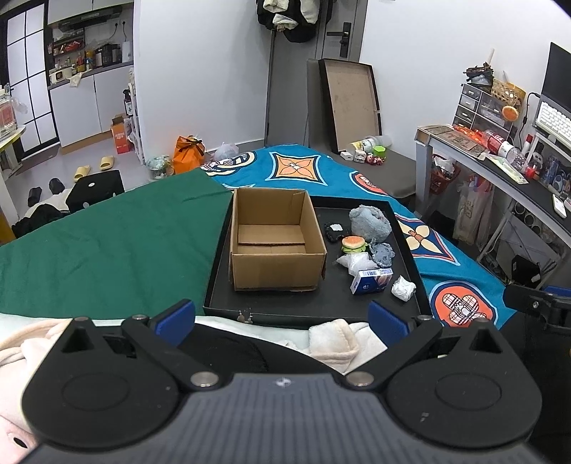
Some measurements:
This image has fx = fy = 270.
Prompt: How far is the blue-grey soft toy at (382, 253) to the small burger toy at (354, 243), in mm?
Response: roughly 68 mm

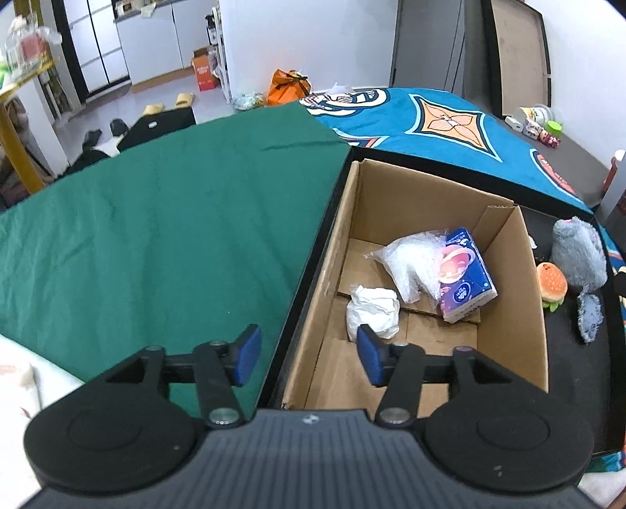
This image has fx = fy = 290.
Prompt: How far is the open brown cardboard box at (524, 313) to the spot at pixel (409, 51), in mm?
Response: roughly 1592 mm

